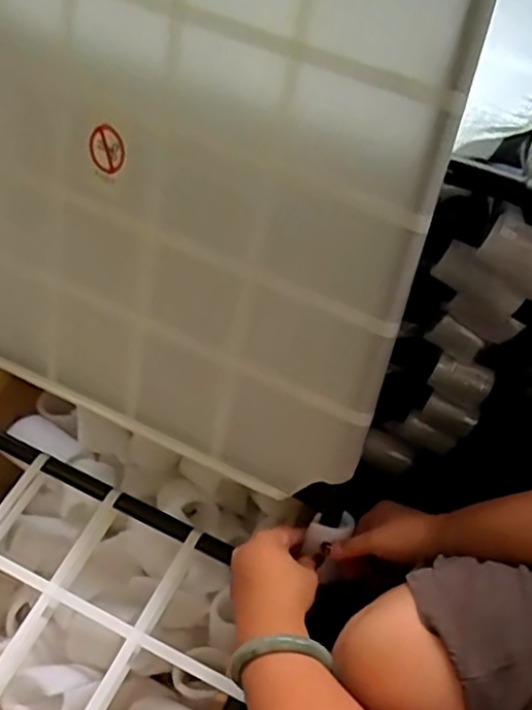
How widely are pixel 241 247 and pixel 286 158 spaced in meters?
0.077

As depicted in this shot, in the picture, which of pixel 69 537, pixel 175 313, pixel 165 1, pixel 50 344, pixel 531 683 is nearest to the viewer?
pixel 531 683

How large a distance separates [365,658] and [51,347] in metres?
0.435

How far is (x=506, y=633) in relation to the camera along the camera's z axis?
1.325ft

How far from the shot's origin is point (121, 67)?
1.894 ft

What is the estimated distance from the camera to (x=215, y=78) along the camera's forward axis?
53.3cm

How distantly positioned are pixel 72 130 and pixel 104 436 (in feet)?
1.201

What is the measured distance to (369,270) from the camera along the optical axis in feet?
1.677

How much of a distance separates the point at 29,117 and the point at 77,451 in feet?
1.276

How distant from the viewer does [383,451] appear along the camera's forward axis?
0.795 meters

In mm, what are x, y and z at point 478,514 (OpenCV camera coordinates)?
(174, 132, 504)

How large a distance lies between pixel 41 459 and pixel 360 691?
451 mm

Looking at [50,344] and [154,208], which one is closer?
[154,208]

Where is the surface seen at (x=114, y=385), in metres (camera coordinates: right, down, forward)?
(-0.140, 0.038, 0.668)

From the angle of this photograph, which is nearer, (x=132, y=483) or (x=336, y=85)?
(x=336, y=85)

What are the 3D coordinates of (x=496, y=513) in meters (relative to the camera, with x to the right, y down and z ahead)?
(0.185, 0.128, 0.494)

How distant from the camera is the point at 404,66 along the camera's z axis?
469mm

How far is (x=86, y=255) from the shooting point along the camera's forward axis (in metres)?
0.636

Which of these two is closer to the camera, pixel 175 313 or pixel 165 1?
pixel 165 1

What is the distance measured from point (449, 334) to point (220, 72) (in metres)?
0.299

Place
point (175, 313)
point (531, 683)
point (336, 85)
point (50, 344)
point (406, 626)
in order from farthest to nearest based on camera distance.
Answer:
point (50, 344) → point (175, 313) → point (336, 85) → point (406, 626) → point (531, 683)

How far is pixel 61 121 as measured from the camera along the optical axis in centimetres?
61.6

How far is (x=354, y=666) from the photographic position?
1.424 feet
